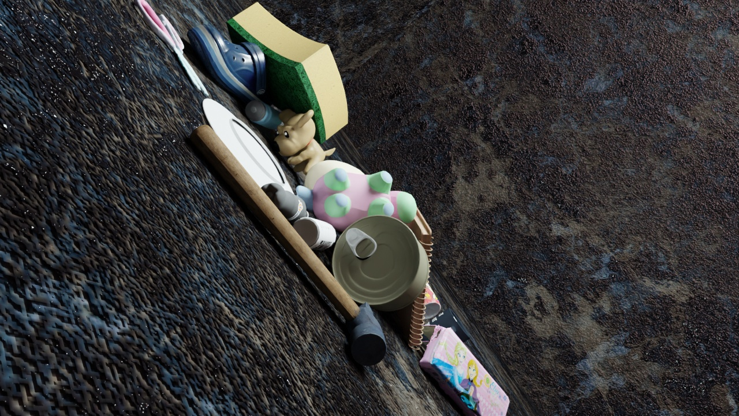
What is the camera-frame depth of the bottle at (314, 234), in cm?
73.3
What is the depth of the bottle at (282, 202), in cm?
69.5
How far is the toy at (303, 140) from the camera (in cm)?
97.6
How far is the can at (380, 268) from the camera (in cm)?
76.1
